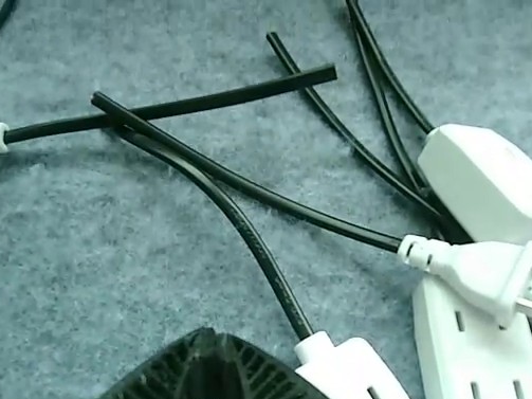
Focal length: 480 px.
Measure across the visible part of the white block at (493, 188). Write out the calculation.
Actual size ≈ 3.3 cm
Opposite edges: (459, 223), (526, 155)
Size in pixels = √((526 − 459)² + (223 − 155)²) = 95 px
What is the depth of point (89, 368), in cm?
16.3
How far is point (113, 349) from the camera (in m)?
0.165
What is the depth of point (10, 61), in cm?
21.4
